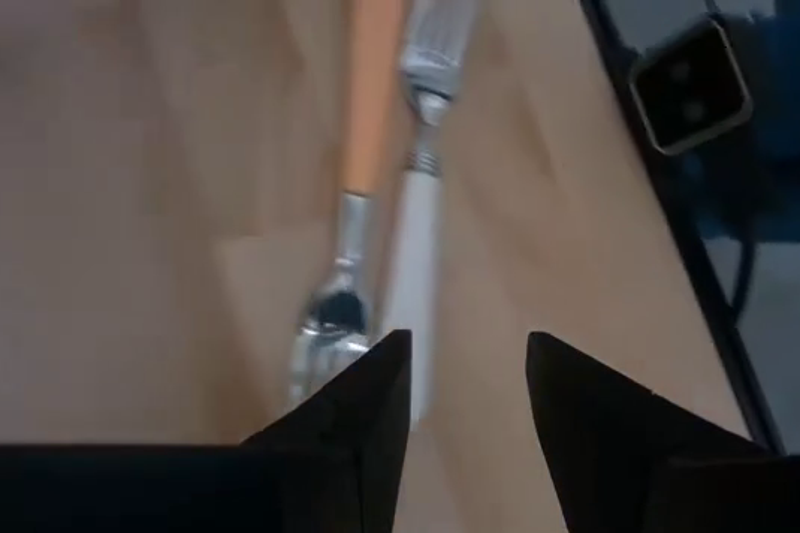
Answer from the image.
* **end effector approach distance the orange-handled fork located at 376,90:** 0.092m
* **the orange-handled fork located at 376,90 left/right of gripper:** left
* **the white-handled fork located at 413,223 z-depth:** 0.172m
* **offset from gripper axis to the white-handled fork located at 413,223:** left by 0.018m, then up by 0.013m
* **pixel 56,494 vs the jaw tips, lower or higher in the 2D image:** lower
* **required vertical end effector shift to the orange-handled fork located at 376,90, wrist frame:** up by 0.058m
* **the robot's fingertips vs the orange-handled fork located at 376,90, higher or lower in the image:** lower
